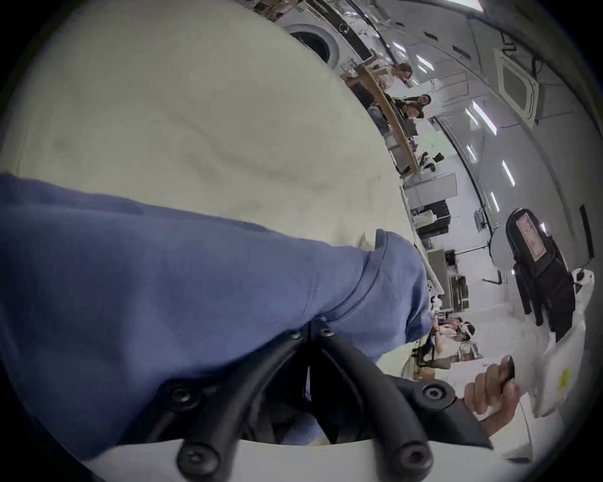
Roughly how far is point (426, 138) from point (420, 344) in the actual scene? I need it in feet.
Around 16.9 feet.

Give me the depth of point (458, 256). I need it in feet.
Around 16.4 feet.

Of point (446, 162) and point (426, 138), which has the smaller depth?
Point (446, 162).

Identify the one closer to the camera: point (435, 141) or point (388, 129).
Point (388, 129).

